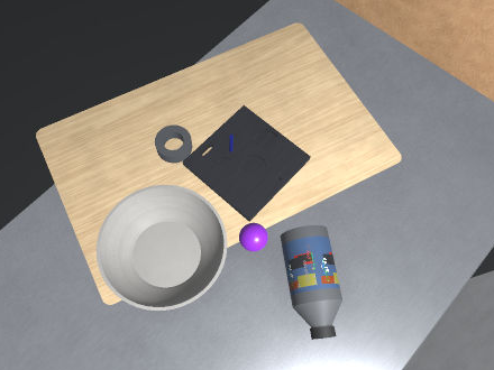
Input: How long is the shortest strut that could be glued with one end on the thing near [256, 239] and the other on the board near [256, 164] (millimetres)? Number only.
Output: 11
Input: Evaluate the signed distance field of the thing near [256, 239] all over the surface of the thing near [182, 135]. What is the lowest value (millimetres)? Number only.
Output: 145
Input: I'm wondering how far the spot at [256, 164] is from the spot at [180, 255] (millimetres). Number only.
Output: 179
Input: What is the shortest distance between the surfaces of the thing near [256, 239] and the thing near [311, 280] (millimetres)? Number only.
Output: 17
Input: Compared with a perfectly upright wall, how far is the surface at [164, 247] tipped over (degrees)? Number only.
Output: 90
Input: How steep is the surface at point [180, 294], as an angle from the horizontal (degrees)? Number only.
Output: 52
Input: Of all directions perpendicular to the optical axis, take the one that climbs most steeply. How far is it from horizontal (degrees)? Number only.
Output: 25
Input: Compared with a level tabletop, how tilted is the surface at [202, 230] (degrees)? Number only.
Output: 48
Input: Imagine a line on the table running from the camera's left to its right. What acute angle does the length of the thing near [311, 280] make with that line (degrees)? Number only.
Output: 82
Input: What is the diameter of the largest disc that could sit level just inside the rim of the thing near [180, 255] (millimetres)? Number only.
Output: 160
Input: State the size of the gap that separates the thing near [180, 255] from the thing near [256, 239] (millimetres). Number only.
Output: 28
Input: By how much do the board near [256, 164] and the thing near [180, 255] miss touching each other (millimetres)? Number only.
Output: 47
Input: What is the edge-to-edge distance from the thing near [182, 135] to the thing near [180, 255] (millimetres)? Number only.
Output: 69
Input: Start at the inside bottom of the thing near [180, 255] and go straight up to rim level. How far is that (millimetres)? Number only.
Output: 46
